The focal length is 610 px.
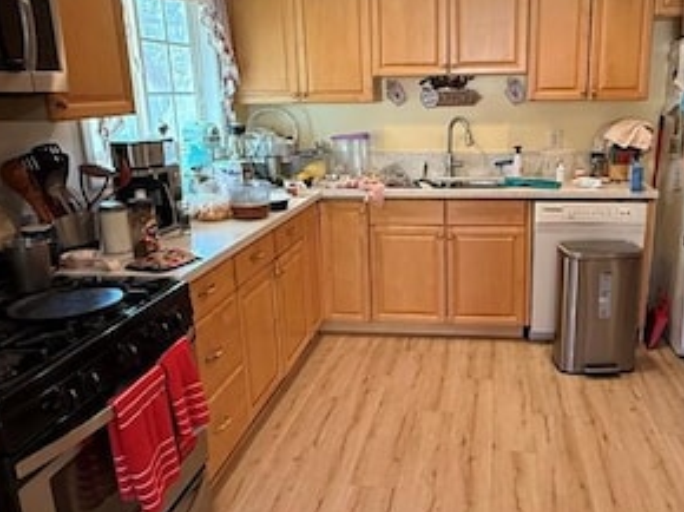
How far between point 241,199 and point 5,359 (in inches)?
67.7

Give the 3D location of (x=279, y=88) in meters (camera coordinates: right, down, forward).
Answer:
(-0.35, -1.04, 3.84)

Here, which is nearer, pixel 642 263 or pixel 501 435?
pixel 501 435

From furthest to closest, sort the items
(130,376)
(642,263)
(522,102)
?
(522,102) > (642,263) > (130,376)

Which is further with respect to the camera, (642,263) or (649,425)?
(642,263)

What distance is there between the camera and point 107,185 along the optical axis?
2.54 meters

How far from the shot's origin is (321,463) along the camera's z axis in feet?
8.37

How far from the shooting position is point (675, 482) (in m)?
2.22

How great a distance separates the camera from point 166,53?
131 inches

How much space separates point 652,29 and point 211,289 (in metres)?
2.83

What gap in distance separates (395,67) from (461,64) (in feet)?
1.30

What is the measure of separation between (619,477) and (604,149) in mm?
2066

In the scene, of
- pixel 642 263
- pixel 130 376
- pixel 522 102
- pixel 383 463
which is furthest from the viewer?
pixel 522 102

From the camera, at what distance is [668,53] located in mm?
3368

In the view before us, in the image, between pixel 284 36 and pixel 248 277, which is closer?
pixel 248 277

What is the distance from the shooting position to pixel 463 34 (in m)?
3.49

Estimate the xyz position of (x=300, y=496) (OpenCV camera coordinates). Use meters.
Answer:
(-0.13, 0.90, 2.36)

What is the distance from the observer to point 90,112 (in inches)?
84.1

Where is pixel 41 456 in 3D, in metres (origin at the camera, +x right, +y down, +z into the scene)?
(-0.61, 0.42, 1.39)

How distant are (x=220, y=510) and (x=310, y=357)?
1334 millimetres

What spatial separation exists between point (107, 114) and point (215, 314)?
793 millimetres

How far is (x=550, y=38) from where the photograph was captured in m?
3.36

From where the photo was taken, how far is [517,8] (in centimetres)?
338
